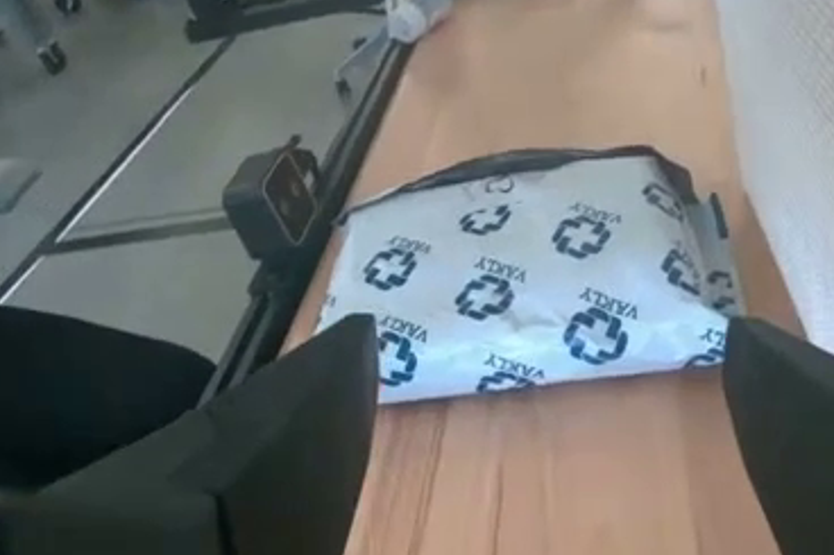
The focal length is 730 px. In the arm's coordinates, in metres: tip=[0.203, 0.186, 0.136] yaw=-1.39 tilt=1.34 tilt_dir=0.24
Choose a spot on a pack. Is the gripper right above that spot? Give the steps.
Pack: at (535, 284)
Where the gripper would land: below the image
Gap right in the image ~ -0.019 m
Gap up in the image ~ 0.153 m
Image right, in the arm's axes = (cos(yaw), sin(yaw)) = (cos(-1.39), sin(-1.39)) = (0.180, -0.984)
Image up, in the arm's axes = (-sin(yaw), cos(yaw)) = (0.984, 0.180)
Move = gap right * image right + gap up * image up = -0.019 * (0.180, -0.984) + 0.153 * (0.984, 0.180) = (0.147, 0.046) m
New position = tip + move = (0.203, 0.186) + (0.147, 0.046) = (0.350, 0.232) m
Length of the move = sqrt(0.147**2 + 0.046**2) = 0.154 m
Lined up (within 0.02 m)? 0.154 >= 0.02, so no
